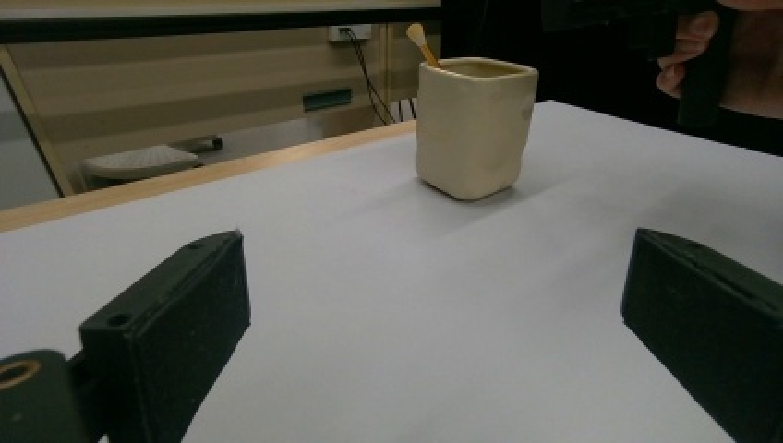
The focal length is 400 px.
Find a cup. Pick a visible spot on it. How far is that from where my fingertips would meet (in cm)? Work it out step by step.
Where the fingertips would meet: pixel (426, 248), depth ~ 11.4 cm
Cup: pixel (477, 95), depth ~ 30.3 cm
Forward = object depth - fingertip depth = 30.3 - 11.4 = 18.9 cm
Right of the fingertips ~ 5.5 cm
Down from the fingertips ~ -10.3 cm
Straight-line distance = sqrt(forward**2 + right**2 + down**2) = sqrt(18.9**2 + 5.5**2 + (-10.3)**2) = 22.2 cm
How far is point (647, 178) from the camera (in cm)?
40.8
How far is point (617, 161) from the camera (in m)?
0.446
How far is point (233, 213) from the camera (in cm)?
33.9
